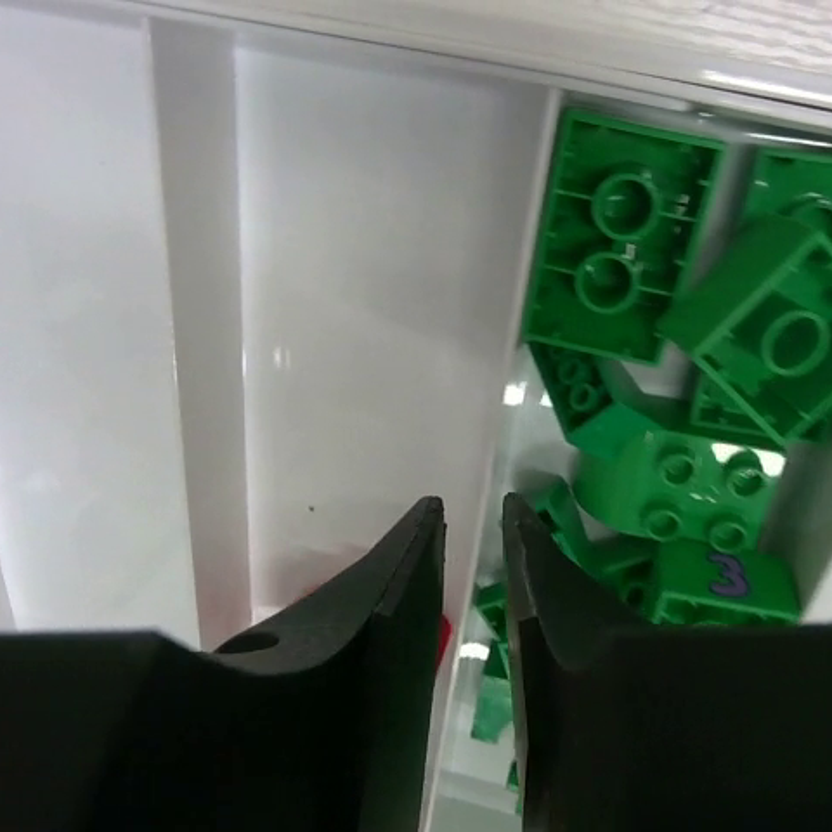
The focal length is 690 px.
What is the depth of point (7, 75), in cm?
16.8
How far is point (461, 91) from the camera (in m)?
0.152
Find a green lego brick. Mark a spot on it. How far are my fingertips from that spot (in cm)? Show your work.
Where the fingertips would meet: pixel (473, 509), depth ≈ 14.9 cm
Green lego brick: pixel (626, 200), depth ≈ 13.6 cm
Ahead = object depth - fingertip depth = 13.6 - 14.9 = -1.3 cm
Right of the fingertips ≈ 3.1 cm
Down from the fingertips ≈ -6.3 cm
Total distance = √(ahead² + right² + down²) = √((-1.3)² + 3.1² + (-6.3)²) = 7.1 cm
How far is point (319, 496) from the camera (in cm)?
21.2
